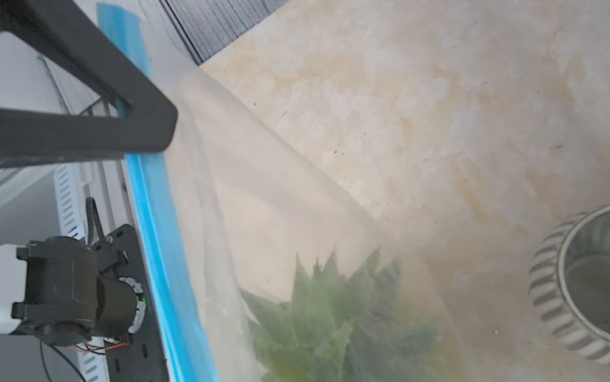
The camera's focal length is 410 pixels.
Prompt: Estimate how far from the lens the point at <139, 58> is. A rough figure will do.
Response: 5 in.

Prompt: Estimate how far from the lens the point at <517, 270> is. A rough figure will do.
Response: 14 in.

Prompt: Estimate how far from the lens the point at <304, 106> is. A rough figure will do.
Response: 19 in.

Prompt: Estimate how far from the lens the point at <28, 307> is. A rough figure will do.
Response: 12 in.

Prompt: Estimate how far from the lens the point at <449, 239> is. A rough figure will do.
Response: 15 in.

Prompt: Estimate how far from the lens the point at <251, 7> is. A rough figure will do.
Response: 22 in.

